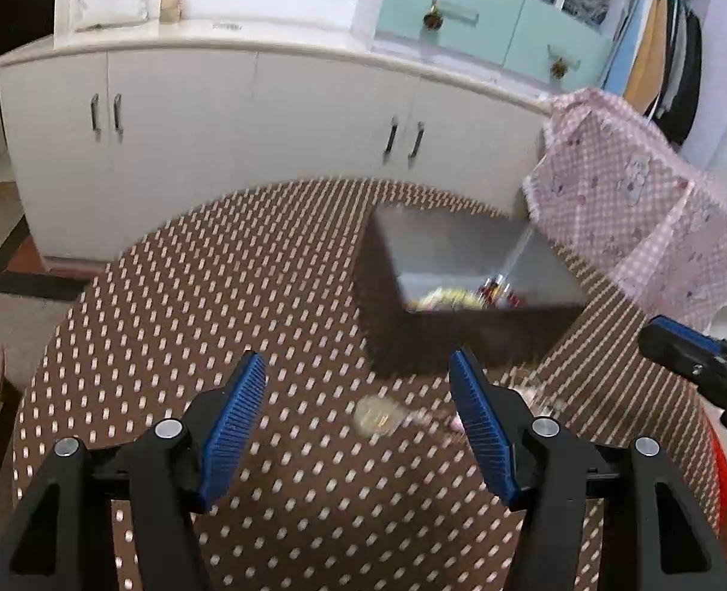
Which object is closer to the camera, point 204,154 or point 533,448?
point 533,448

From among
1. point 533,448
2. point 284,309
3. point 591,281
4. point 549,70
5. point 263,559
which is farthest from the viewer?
point 549,70

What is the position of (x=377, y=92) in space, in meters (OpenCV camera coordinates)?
(0.033, -0.459, 0.760)

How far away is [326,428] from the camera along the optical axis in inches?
7.64

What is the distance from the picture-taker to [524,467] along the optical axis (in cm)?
6.9

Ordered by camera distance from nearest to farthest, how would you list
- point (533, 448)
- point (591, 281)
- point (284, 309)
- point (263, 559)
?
point (533, 448)
point (263, 559)
point (284, 309)
point (591, 281)

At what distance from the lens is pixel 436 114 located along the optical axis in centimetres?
81.6

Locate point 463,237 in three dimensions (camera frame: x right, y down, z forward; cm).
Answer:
(7.6, -4.3, 27.2)

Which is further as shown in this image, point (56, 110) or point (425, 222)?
point (56, 110)

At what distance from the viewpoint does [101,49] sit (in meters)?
0.545

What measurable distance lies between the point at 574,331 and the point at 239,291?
0.282 metres

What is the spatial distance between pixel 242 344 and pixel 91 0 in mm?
1243

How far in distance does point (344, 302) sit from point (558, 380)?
175 millimetres

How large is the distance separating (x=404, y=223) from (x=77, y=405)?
0.784 feet

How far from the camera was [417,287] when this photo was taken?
0.941 feet

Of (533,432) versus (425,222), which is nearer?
(533,432)

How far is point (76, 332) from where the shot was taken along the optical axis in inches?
7.30

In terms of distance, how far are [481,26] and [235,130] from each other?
67.6 centimetres

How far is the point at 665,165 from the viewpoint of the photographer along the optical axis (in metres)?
0.576

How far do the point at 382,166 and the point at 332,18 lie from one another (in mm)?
576

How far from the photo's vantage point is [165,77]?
640 millimetres

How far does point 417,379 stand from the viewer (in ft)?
0.756

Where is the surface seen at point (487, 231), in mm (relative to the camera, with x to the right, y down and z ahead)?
(96, -48, 272)
